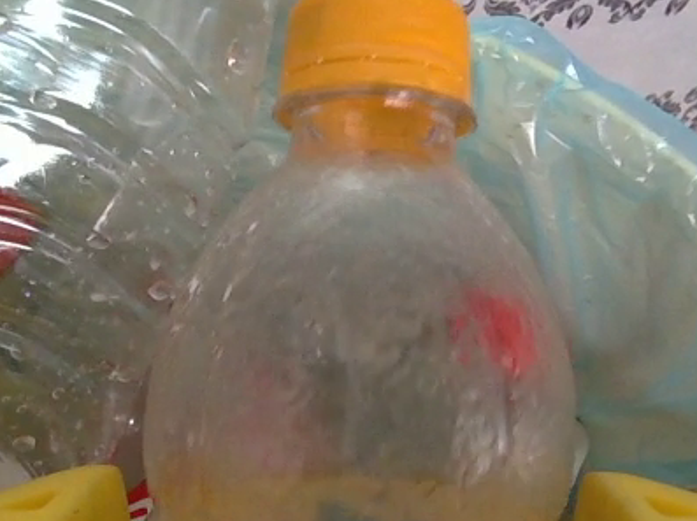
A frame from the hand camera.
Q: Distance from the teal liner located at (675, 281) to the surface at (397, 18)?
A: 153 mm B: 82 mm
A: B
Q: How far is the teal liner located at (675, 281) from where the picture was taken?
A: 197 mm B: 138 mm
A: B
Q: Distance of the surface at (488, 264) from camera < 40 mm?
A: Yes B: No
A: B
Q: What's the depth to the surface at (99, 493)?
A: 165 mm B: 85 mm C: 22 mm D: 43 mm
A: B
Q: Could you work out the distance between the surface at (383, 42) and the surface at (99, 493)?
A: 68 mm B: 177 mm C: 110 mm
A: A
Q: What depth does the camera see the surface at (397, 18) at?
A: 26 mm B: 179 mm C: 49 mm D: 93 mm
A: D
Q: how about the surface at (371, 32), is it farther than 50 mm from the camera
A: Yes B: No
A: A
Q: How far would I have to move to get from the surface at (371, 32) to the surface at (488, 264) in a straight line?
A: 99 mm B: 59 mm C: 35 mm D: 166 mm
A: C
